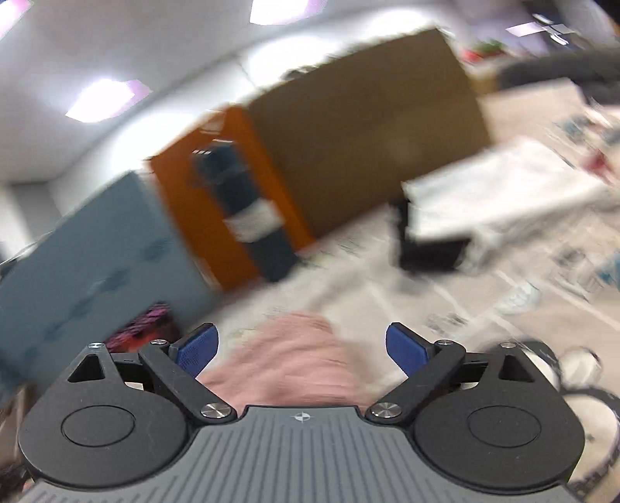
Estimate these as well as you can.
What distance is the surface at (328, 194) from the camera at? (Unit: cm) 48.4 cm
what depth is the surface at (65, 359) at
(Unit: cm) 39.3 cm
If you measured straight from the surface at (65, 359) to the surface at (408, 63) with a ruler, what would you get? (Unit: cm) 81.6 cm
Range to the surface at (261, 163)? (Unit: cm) 43.4 cm
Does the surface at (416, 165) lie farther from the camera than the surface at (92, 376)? yes
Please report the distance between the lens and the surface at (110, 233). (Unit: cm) 39.5 cm
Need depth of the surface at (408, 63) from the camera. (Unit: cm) 37.4 cm
